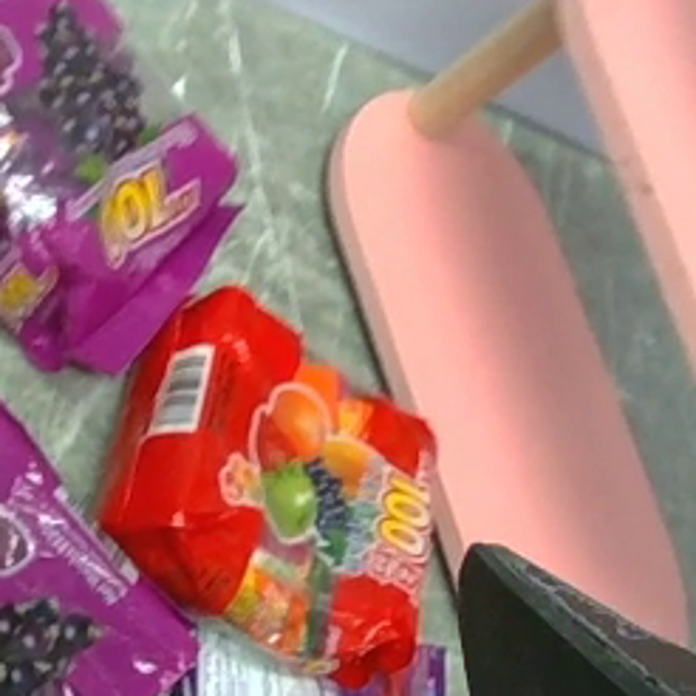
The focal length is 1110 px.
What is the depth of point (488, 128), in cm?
71.7
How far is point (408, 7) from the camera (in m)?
0.70
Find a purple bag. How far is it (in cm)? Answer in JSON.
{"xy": [1, 111], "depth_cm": 45.5}
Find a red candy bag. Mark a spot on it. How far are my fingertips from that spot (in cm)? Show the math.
Where the fingertips would meet: pixel (144, 560), depth ≈ 14.9 cm
Red candy bag: pixel (270, 493), depth ≈ 48.1 cm
Forward = object depth - fingertip depth = 48.1 - 14.9 = 33.2 cm
Right of the fingertips ≈ 4.1 cm
Down from the fingertips ≈ 1.0 cm
Distance = √(forward² + right² + down²) = √(33.2² + 4.1² + 1.0²) = 33.5 cm
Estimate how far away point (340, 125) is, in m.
0.68
